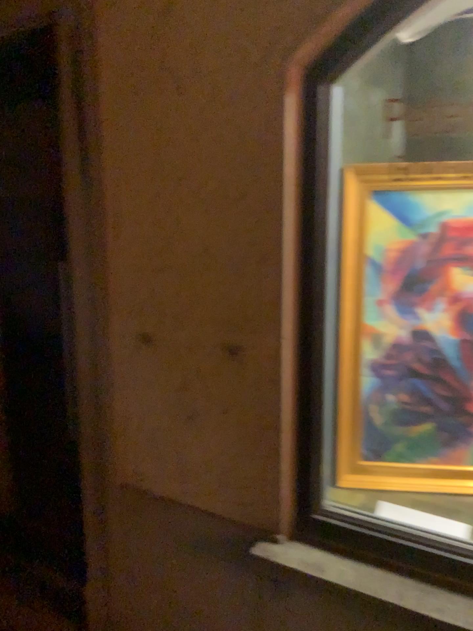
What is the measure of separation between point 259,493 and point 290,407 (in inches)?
10.1

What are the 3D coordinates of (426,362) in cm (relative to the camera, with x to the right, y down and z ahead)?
(54, 15, 150)

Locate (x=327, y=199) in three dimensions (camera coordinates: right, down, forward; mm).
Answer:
(222, -263, 1281)

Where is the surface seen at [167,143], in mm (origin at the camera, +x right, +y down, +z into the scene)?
(-171, -416, 1336)

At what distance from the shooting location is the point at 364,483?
5.01 ft

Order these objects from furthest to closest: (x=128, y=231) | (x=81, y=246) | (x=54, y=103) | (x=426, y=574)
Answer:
1. (x=54, y=103)
2. (x=81, y=246)
3. (x=128, y=231)
4. (x=426, y=574)

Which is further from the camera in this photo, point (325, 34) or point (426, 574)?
point (426, 574)

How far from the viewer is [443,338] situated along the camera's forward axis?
1492 mm

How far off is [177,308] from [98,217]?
350 millimetres

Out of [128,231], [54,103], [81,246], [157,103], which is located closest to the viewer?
[157,103]

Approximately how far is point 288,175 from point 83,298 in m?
0.74

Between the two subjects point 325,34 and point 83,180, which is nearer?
point 325,34

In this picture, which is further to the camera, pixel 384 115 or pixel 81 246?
pixel 81 246

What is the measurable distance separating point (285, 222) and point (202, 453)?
0.66 meters

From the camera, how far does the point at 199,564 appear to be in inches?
58.3

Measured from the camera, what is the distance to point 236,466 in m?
1.37

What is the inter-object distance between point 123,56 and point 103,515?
132 cm

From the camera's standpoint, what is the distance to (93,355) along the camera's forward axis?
62.1 inches

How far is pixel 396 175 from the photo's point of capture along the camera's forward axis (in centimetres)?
136

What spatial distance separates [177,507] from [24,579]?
1.01m

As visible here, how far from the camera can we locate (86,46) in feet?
4.64

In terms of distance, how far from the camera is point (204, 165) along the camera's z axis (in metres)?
1.29

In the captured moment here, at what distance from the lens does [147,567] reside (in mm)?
1588
